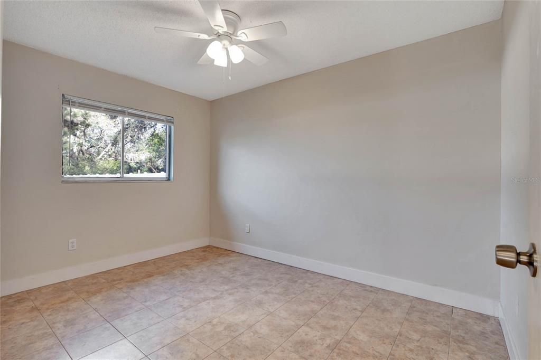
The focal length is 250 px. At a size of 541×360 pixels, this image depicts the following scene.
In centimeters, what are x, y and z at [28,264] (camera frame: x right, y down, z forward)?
(-247, 86, 260)

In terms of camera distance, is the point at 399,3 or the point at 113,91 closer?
the point at 399,3

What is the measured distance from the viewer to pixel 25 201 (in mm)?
2584

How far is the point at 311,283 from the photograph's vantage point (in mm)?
2793

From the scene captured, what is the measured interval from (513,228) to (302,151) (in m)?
2.10

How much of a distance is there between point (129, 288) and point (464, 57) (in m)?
3.89

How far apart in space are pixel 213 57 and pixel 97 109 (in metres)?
1.83

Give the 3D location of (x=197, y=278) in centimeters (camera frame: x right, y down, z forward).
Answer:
(-83, 113, 291)

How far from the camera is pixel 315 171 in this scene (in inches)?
124

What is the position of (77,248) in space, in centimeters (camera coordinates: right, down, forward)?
(-222, 79, 293)

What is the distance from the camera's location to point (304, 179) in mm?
3248

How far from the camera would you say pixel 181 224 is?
13.1 feet

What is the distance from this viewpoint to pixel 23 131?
2566 mm

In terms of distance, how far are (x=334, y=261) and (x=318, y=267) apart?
0.23m

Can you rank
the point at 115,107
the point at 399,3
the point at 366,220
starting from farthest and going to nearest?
the point at 115,107, the point at 366,220, the point at 399,3

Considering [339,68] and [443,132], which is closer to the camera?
[443,132]

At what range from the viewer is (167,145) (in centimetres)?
388

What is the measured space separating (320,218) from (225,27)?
2.23m

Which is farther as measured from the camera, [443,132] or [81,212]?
[81,212]

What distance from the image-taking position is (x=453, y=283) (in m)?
2.28

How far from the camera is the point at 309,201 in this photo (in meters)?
3.20

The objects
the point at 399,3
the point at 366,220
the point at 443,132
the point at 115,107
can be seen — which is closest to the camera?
the point at 399,3

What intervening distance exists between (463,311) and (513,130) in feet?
5.05
